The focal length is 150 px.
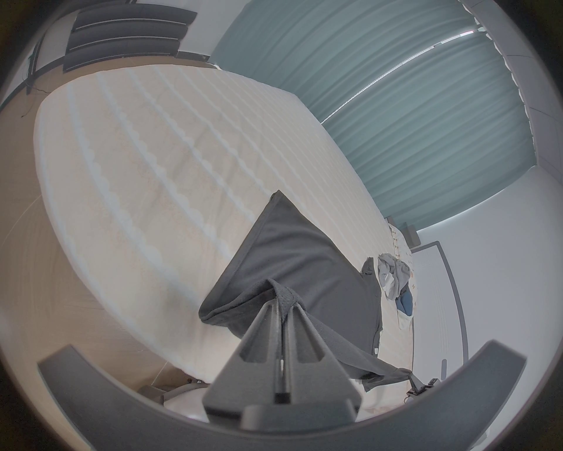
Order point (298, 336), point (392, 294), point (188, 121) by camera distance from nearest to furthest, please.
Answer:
point (298, 336) → point (188, 121) → point (392, 294)

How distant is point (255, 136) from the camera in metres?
0.371

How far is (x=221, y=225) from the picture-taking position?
0.219m

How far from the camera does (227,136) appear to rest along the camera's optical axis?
0.299 metres

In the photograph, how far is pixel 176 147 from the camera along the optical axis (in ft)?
0.673

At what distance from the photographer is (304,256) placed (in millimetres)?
305

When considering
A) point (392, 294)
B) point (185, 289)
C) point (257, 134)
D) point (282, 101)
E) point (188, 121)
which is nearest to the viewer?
point (185, 289)

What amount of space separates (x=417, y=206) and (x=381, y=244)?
1.158 meters

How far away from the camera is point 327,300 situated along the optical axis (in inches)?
11.98

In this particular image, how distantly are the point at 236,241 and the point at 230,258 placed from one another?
2.9cm

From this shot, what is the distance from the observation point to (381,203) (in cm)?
158.1

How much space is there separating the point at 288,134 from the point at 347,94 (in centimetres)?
116.8

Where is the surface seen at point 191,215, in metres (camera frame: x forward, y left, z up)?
(0.192, 0.122, 0.014)

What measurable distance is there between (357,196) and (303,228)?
0.673 m

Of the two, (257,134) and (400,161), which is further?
(400,161)

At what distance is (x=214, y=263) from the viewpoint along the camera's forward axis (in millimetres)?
191

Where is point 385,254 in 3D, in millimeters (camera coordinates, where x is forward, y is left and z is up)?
(726, -578, -156)

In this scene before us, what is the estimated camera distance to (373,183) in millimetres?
1477

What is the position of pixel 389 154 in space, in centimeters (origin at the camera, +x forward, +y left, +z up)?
(122.8, -109.1, 71.4)

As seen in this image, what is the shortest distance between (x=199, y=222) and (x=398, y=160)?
5.858 ft

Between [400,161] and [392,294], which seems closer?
[392,294]

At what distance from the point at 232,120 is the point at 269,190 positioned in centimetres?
21.9
